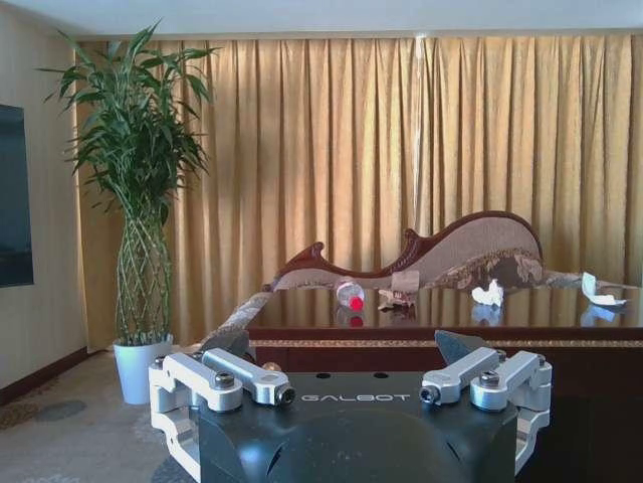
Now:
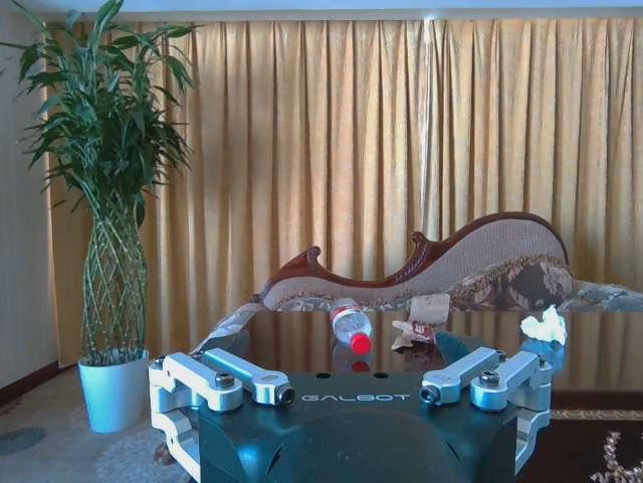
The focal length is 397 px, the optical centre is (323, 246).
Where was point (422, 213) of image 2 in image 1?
[415, 212]
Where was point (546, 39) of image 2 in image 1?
[526, 55]
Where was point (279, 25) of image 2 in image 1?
[285, 43]
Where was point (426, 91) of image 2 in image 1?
[418, 101]
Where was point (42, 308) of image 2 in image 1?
[73, 298]
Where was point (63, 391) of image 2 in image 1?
[95, 372]
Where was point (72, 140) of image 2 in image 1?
[109, 150]
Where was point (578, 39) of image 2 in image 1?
[555, 55]
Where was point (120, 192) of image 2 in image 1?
[148, 195]
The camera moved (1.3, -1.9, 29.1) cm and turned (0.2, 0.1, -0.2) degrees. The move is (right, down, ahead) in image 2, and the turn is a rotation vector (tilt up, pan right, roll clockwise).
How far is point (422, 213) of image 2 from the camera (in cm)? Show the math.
Match in image 1: (415, 212)
Lens distortion: small
With the camera's turn undone = (415, 212) rotated by (-0.2, -0.1, 0.2) degrees = (414, 214)
Disparity in x = 414 - 422 = -8 px, too small to triangulate
Estimated depth: about 264.4 cm
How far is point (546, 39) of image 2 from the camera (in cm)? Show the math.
Match in image 1: (526, 55)
Lens distortion: small
With the camera's turn undone = (526, 55) rotated by (-0.2, -0.1, 0.2) degrees = (525, 58)
Disparity in x = 525 - 546 = -21 px
Pixels from centre = 525 - 323 = 202 px
Depth = (focal length * move right - pixels from centre * move ahead) / disparity = (397 * 1.3 - 202 * 29.1) / (-21) = (516.1 - 5878.2) / (-21) = -5362.1 / (-21) = 255.3 cm
